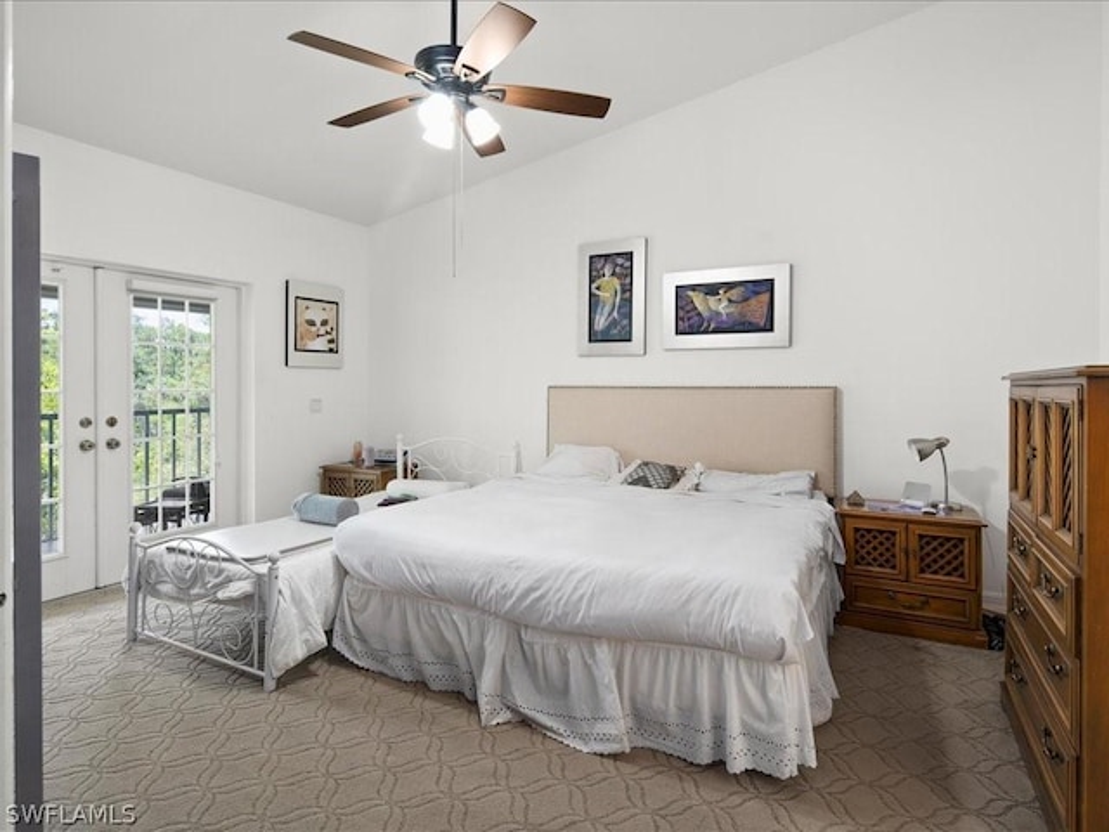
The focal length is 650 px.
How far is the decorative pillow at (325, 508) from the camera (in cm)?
379.5
